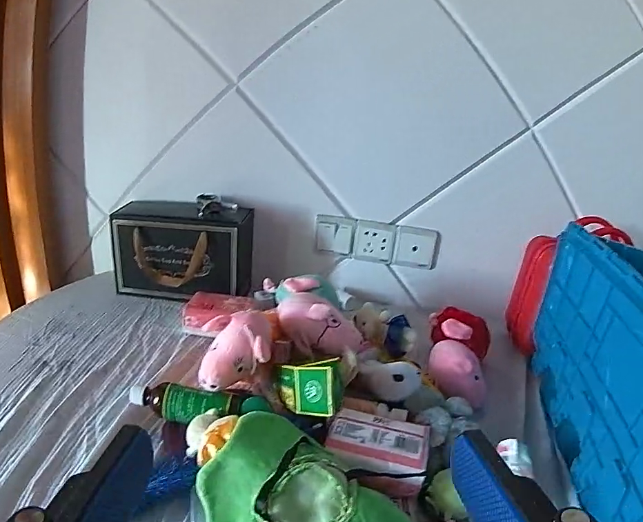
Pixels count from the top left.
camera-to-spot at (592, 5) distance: 65.3 cm
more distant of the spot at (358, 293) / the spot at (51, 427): The spot at (358, 293)
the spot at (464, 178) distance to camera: 82.8 cm
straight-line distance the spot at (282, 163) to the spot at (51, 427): 63.7 cm
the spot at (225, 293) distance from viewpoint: 82.4 cm
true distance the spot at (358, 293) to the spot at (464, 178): 33.8 cm
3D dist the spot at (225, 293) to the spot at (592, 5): 101.8 cm
